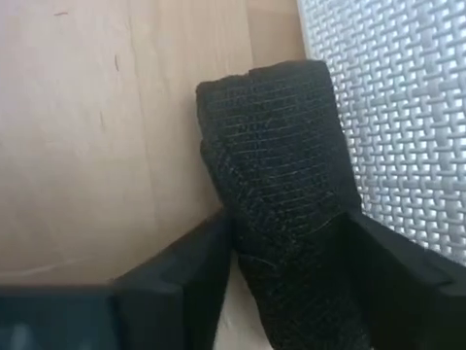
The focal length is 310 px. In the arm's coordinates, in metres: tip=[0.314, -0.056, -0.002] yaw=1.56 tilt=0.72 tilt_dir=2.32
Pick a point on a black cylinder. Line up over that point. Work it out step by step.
Black cylinder: pixel (273, 185)
Where the gripper would land: (285, 228)
Error right in the image ≈ -0.014 m
Error up in the image ≈ 0.014 m
Image right, in the arm's axes = (cos(yaw), sin(yaw)) = (cos(1.56), sin(1.56)) = (0.011, 1.000)
Image up, in the arm's axes = (-sin(yaw), cos(yaw)) = (-1.000, 0.011)
Move = error right · image right + error up · image up = -0.014 · (0.011, 1.000) + 0.014 · (-1.000, 0.011) = (-0.014, -0.014) m
Goal = tip + move = (0.314, -0.056) + (-0.014, -0.014) = (0.300, -0.070) m
Distance to move = √((-0.014)² + (-0.014)²) = 0.01980 m
Lined up before moving (within 0.02 m)? 0.01980 < 0.02, so yes
